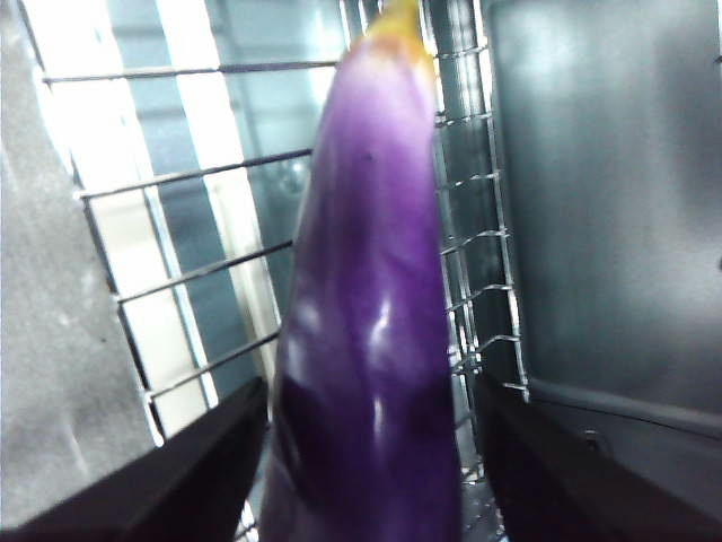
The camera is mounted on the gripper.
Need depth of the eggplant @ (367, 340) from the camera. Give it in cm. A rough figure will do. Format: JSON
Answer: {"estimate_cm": 11}
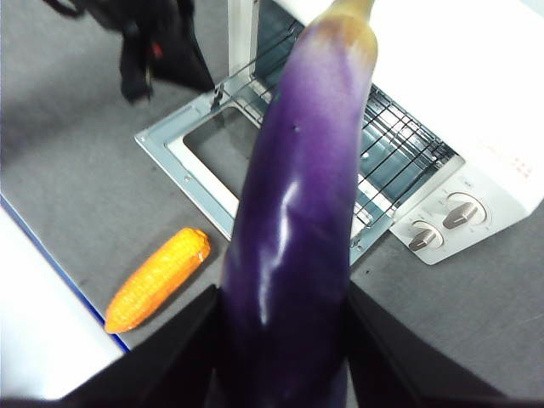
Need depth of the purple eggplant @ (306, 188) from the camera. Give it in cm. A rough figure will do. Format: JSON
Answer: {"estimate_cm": 10}
